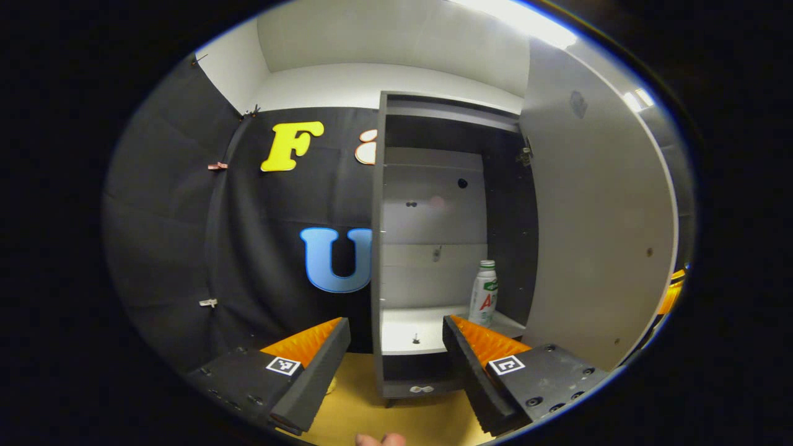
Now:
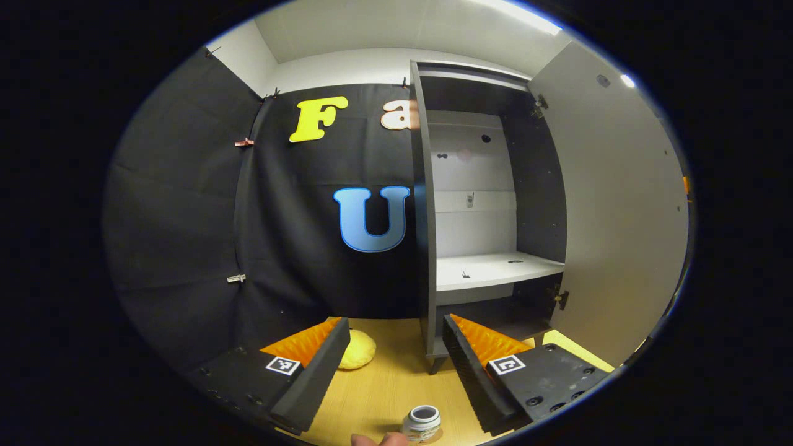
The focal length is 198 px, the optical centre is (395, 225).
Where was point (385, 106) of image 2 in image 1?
[362, 136]
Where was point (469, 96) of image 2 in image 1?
[447, 136]
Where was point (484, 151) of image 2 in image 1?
[459, 198]
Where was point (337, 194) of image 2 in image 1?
[304, 233]
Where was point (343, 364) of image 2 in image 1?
hidden
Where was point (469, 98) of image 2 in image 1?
[448, 137]
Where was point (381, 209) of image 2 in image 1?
[348, 252]
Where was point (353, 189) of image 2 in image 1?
[320, 229]
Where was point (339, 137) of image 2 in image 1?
[310, 168]
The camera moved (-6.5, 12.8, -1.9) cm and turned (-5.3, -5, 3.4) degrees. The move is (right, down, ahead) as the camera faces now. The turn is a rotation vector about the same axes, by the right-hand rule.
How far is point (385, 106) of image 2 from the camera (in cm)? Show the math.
Match in image 1: (362, 136)
Lens distortion: too large to triangulate
Depth ≈ 84.4 cm
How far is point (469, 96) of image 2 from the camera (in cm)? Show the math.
Match in image 1: (447, 136)
Lens distortion: too large to triangulate
Depth ≈ 48.7 cm
